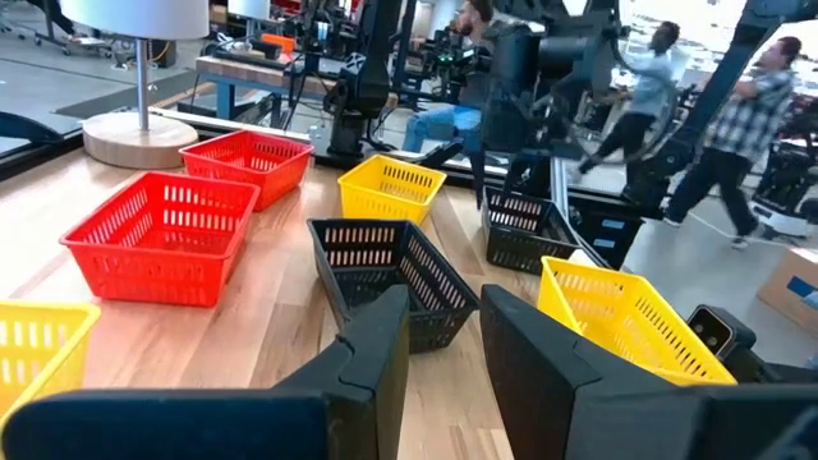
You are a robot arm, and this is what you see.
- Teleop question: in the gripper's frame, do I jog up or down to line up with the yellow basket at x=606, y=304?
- Down
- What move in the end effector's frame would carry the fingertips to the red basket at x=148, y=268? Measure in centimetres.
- 21.5 centimetres left, then 7.9 centimetres down, then 19.2 centimetres forward
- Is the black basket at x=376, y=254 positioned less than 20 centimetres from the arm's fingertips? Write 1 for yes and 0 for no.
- 0
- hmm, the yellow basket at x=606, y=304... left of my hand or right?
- Right
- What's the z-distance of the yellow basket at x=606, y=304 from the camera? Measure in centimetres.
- About 43.4 centimetres
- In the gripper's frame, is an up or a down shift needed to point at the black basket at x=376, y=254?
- Down
